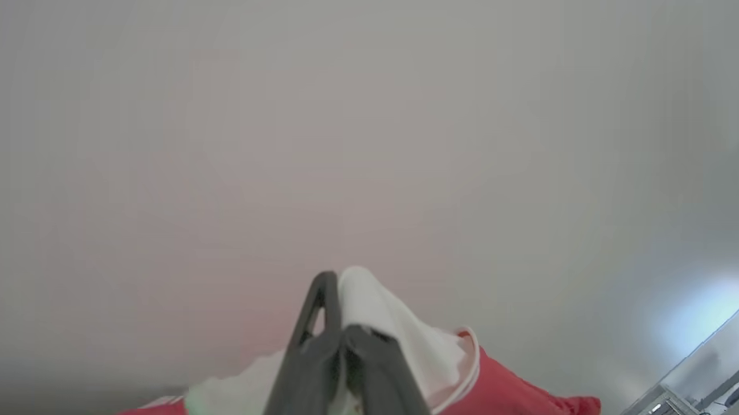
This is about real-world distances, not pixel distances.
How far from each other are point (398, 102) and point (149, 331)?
30.3 cm

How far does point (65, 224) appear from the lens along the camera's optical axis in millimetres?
277

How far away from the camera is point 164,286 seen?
0.319 m

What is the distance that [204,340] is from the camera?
355 millimetres

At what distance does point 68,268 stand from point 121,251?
4.1cm

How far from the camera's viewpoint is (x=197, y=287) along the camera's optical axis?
0.330 meters

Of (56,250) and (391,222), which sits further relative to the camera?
(391,222)

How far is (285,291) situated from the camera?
14.33 inches

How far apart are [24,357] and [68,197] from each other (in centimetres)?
14.7

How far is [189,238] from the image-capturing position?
12.26 inches

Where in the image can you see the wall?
(150, 107)

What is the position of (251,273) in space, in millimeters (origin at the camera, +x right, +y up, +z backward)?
(-105, -58, -343)

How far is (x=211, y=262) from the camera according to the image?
0.326 m

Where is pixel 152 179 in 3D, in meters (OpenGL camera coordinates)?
(-0.166, 0.022, -0.294)

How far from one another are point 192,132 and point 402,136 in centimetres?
18.2

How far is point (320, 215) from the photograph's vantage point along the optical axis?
0.346 metres

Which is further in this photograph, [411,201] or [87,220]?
[411,201]
